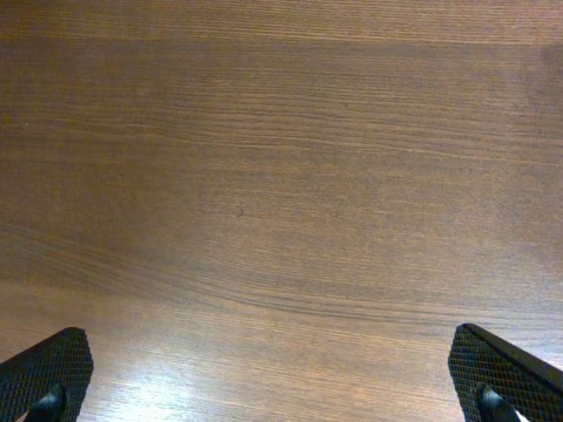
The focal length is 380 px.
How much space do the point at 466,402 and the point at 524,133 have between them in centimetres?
33.2

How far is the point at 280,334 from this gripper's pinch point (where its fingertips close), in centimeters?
30.5

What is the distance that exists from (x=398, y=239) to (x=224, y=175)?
18.2cm

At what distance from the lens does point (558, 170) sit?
1.124ft

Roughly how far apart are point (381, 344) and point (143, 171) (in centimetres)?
29.9

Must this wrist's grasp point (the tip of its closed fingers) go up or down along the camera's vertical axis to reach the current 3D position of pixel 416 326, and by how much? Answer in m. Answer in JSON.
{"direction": "down", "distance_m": 0.077}

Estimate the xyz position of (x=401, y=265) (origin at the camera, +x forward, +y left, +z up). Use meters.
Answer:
(0.366, -0.115, -0.052)

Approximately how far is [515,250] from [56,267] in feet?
1.550

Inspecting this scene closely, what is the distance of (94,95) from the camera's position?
1.329 feet

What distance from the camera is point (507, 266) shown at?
1.155 feet

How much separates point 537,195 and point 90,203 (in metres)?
0.445

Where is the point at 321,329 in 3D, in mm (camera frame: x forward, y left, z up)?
(380, -40, -118)

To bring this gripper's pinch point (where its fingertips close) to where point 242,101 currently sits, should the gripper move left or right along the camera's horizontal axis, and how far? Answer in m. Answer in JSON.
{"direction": "left", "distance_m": 0.037}

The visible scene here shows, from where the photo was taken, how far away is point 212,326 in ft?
1.299

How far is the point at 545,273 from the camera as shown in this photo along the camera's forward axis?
347 millimetres

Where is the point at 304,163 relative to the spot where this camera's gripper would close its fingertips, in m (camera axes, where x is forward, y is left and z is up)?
(0.280, -0.025, 0.081)

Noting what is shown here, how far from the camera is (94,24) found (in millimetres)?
402

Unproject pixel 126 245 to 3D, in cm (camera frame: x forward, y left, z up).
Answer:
(40.6, 16.8, -3.7)

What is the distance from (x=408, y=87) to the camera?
0.358m

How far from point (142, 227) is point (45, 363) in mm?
342

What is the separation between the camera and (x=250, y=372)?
39.2 centimetres

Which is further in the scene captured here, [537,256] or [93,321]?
[93,321]

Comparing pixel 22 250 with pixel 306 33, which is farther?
pixel 22 250

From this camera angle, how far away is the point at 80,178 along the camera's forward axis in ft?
1.349

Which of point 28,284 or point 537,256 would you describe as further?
point 28,284
